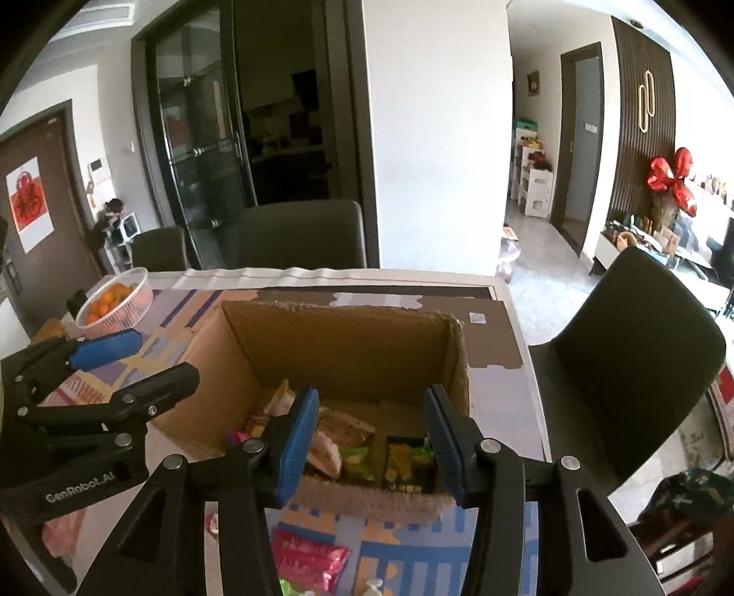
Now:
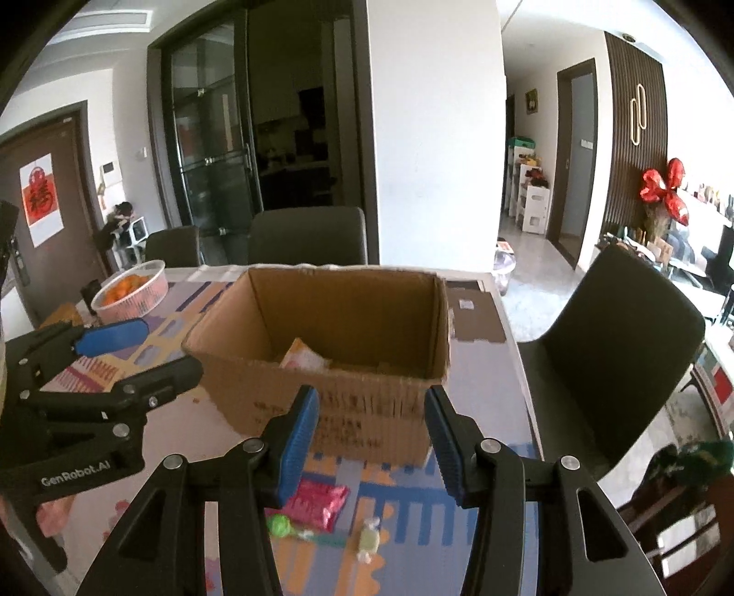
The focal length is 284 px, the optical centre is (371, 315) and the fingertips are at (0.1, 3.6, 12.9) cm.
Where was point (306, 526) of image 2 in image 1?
[306, 587]
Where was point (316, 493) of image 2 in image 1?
[315, 557]
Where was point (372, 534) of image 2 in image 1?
[375, 593]
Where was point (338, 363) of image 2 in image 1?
[334, 401]
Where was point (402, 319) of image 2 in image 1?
[408, 360]
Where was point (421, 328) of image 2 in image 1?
[431, 369]
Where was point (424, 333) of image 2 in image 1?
[435, 373]
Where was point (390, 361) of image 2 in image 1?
[393, 399]
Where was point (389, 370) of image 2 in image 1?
[393, 408]
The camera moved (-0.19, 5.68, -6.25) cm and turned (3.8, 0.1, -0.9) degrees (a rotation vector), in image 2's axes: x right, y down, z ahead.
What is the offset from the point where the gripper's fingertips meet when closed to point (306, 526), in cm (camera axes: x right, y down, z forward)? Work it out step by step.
In image 1: (306, 587)
Lens distortion: too large to triangulate
Depth: about 20.9 cm
Right of the camera: about -6.2 cm
Down from the camera: about 20.0 cm
Offset = (right, down, depth) - fingertips = (-6.2, 20.0, 20.9) - (0.1, 3.6, 12.9) = (-6.3, 16.4, 8.0) cm
Between the fingers? no
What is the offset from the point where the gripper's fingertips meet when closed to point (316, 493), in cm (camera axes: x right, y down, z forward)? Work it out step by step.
In image 1: (315, 557)
Lens distortion: too large to triangulate
Depth: about 23.2 cm
Right of the camera: about -5.3 cm
Down from the camera: about 17.3 cm
Offset = (right, down, depth) - fingertips = (-5.3, 17.3, 23.2) - (0.1, 3.6, 12.9) = (-5.4, 13.7, 10.3) cm
Between the fingers? no
